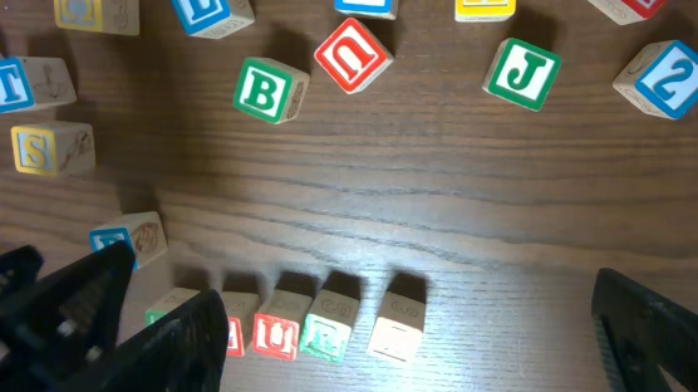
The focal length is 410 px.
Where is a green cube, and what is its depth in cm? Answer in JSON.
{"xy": [524, 69], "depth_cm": 21.0}
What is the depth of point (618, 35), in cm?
22.8
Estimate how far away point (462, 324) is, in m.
0.280
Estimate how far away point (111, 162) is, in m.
0.286
